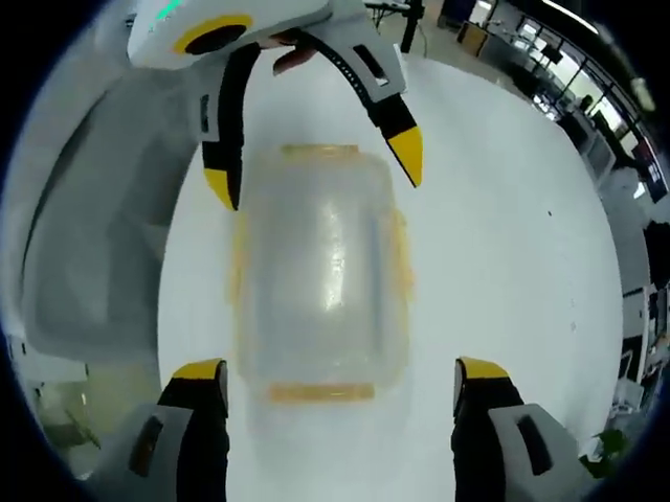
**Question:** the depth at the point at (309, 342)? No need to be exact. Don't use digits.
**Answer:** Seven inches.

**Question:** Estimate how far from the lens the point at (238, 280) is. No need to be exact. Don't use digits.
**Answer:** Eight inches.

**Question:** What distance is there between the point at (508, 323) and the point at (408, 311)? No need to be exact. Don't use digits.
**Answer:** Six inches.

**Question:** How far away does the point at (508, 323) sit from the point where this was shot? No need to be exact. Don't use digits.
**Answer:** Eight inches.

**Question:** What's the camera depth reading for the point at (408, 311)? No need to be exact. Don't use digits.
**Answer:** Eight inches.

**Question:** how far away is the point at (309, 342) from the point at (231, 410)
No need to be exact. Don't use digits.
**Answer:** Four inches.

